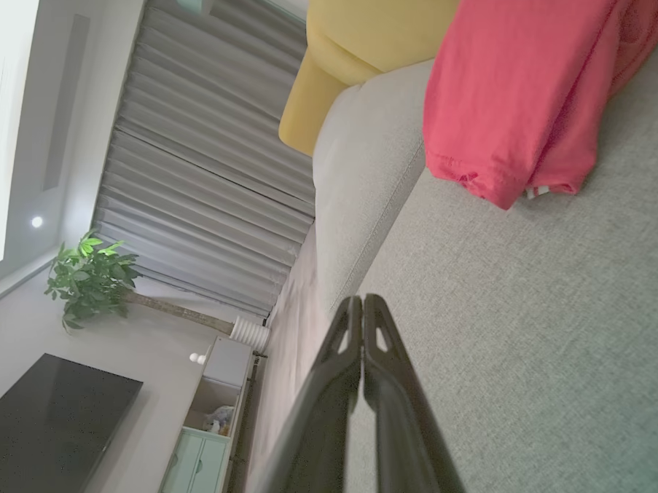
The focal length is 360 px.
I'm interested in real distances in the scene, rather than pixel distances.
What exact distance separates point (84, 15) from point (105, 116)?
789 millimetres

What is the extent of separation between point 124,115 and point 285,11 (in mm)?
1727

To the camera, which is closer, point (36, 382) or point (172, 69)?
point (36, 382)

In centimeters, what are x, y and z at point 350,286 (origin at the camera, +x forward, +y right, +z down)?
(66.2, 4.1, 7.5)

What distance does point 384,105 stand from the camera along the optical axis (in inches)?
31.75

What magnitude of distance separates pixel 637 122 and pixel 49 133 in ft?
13.134

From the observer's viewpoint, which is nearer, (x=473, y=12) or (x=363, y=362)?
(x=363, y=362)

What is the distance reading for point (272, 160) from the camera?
3.703 m

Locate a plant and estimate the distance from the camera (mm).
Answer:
(89, 278), 3103 mm

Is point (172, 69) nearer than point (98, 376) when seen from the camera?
No

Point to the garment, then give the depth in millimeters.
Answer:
(519, 89), 194 millimeters

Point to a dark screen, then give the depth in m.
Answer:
(30, 430), 2.114 m

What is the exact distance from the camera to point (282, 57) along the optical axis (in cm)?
337.5

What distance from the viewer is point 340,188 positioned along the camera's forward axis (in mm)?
880

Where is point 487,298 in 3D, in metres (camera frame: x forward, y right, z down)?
(0.198, 0.091, 0.030)

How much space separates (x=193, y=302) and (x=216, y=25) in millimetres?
2659

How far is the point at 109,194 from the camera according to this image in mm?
3791

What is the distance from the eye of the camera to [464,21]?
255 millimetres

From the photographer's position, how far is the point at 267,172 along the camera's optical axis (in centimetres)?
374.6

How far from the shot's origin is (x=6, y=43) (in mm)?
2414
